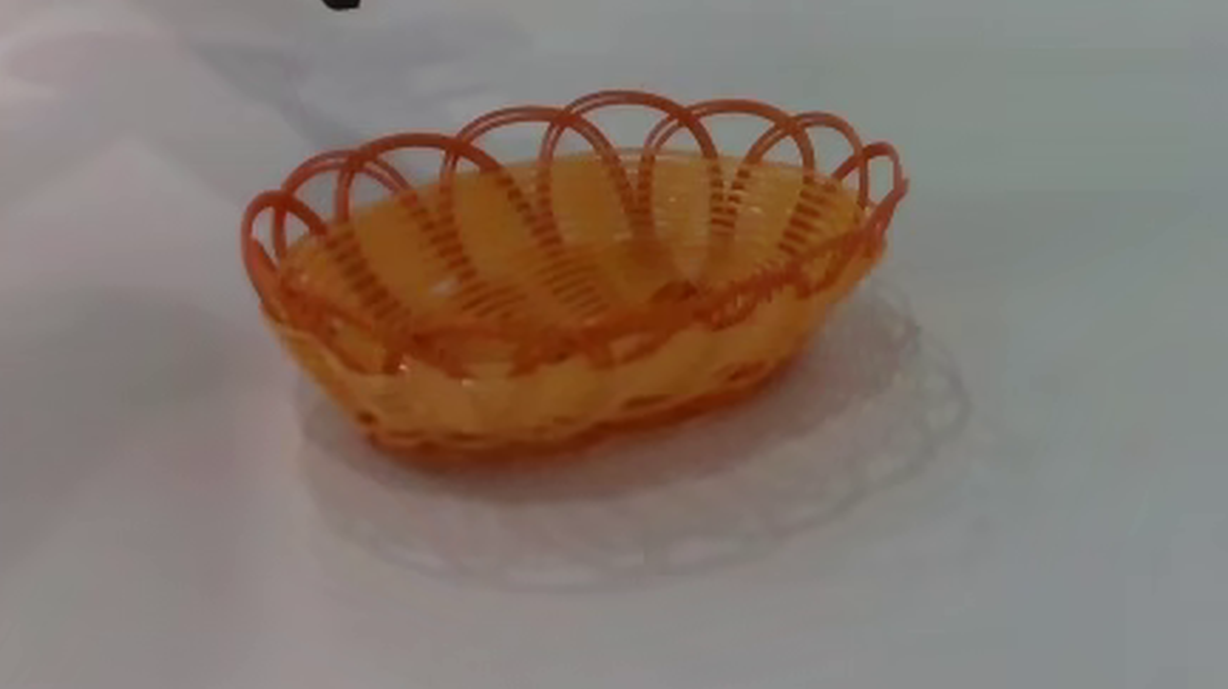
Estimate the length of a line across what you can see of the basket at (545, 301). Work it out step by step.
Real size ≈ 15.1 cm
Opposite edges: (280, 340), (899, 196)
Apparent size = sqrt((899 - 280)^2 + (340 - 196)^2) = 636 px
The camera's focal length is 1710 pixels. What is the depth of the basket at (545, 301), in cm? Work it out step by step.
Depth = focal length * real size / apparent size = 1710 * 15.1 / 636 = 40.6 cm
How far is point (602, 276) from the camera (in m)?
0.460
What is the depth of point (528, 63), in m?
0.657
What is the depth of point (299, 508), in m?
0.364
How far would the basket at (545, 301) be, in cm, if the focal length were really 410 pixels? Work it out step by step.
Depth = focal length * real size / apparent size = 410 * 15.1 / 636 = 9.7 cm
